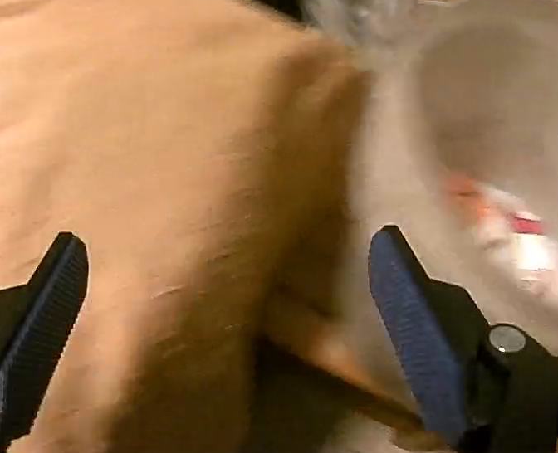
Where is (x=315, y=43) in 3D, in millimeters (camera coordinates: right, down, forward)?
(26, -122, 327)

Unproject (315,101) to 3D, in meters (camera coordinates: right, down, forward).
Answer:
(0.024, -0.080, 0.319)

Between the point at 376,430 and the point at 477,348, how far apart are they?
0.586 m

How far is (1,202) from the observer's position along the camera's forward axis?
22.8 centimetres

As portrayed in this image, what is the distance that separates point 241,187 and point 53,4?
0.609ft

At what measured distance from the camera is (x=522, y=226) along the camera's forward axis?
0.435 metres

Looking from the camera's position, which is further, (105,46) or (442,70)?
(442,70)

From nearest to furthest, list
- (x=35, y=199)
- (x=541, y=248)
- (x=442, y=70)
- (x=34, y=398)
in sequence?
(x=34, y=398) < (x=35, y=199) < (x=442, y=70) < (x=541, y=248)

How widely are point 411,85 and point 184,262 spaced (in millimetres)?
152

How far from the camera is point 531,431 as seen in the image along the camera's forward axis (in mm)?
60

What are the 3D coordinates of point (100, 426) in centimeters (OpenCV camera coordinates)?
(-7.7, 9.5, 20.9)

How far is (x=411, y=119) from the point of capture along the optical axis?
24.5cm

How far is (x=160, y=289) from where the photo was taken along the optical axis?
0.770 ft

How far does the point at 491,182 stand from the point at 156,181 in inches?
13.03

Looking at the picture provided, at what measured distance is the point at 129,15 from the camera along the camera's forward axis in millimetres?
298

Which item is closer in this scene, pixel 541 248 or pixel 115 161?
pixel 115 161

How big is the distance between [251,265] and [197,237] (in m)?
0.041

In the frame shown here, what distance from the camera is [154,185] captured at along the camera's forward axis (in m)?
0.250

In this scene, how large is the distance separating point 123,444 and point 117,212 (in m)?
0.115

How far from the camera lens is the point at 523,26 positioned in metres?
0.325

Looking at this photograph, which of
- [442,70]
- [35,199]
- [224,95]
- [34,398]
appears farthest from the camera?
[442,70]

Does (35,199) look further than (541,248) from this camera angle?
No

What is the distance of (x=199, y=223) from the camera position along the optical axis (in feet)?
0.827
